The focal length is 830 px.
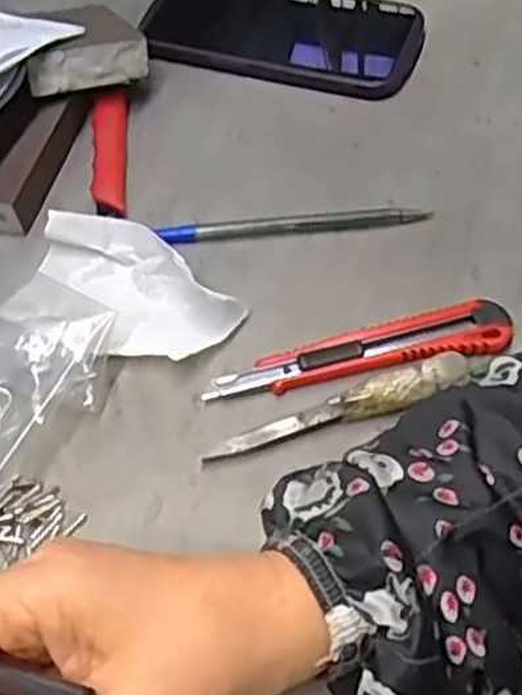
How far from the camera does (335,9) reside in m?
0.478

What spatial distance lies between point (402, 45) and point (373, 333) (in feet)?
0.641

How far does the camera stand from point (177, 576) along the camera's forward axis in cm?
24.7

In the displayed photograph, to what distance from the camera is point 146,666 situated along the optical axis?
23.1cm

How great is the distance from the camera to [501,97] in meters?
0.455

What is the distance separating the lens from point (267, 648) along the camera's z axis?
24.7 centimetres

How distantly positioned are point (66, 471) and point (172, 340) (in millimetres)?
73

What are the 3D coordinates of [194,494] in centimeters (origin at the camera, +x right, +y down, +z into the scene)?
(-2.7, 6.1, 35.1)

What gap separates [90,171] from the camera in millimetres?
448

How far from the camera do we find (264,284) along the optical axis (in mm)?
408

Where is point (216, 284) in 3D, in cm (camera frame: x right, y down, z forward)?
(-2.2, -3.1, 41.0)

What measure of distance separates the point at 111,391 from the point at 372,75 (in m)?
0.233

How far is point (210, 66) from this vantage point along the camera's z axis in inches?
19.42

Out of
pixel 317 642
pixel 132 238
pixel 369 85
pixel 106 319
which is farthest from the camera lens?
pixel 369 85

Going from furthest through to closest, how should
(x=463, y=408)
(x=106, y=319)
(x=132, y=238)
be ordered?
(x=132, y=238) → (x=106, y=319) → (x=463, y=408)

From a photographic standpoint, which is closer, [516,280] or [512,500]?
[512,500]

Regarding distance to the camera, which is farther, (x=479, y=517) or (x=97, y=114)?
(x=97, y=114)

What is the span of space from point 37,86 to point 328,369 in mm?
225

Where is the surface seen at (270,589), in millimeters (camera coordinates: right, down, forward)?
(3, 72, 253)

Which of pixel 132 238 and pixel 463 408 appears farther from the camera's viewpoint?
pixel 132 238

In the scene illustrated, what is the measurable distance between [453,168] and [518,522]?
0.748 ft

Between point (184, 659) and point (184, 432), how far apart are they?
0.141 metres

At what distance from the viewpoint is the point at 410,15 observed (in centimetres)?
48.2
